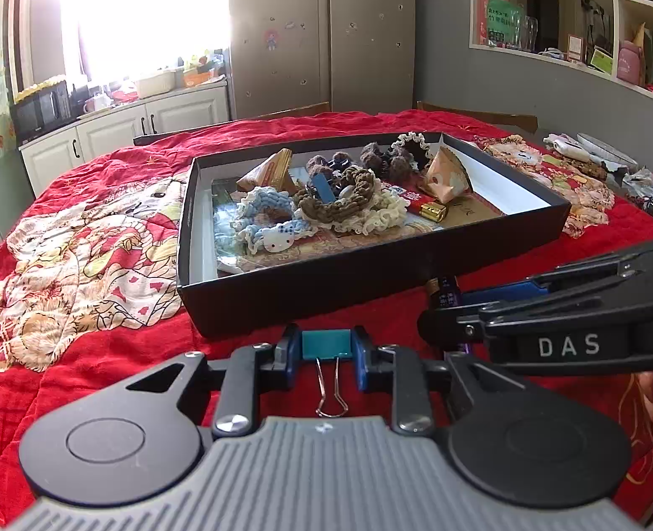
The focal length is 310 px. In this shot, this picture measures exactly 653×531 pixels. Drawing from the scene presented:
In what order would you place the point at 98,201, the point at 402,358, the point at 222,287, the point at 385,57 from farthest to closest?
the point at 385,57 → the point at 98,201 → the point at 222,287 → the point at 402,358

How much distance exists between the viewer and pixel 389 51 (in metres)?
1.262

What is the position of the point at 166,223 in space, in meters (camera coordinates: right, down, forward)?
(-0.156, -0.040, 0.274)

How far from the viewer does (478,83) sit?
3.571 ft

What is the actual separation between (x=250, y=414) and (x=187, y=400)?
2.0 centimetres

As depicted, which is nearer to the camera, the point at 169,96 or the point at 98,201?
the point at 98,201

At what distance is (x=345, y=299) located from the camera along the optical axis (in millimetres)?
184

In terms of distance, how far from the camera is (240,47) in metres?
1.055

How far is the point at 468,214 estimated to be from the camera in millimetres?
269

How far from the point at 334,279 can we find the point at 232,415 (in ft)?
0.374

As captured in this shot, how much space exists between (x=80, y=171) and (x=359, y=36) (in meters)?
1.320

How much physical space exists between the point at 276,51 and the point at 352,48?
361 millimetres

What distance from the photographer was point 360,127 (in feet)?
1.749

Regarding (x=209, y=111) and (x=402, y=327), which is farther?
(x=209, y=111)

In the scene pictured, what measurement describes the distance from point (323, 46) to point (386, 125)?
0.956 m

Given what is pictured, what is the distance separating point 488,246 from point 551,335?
0.140 metres

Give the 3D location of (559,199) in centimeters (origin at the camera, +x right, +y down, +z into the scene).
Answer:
(22.3, -6.1, 23.3)

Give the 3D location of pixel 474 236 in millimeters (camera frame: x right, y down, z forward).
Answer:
(98, -19, 190)

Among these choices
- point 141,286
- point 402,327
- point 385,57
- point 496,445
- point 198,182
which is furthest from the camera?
point 385,57

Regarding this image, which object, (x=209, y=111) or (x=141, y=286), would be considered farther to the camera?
(x=209, y=111)

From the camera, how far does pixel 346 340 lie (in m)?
0.150

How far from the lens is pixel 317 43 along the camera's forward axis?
1.146 metres

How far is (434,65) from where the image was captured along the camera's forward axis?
128.3 centimetres
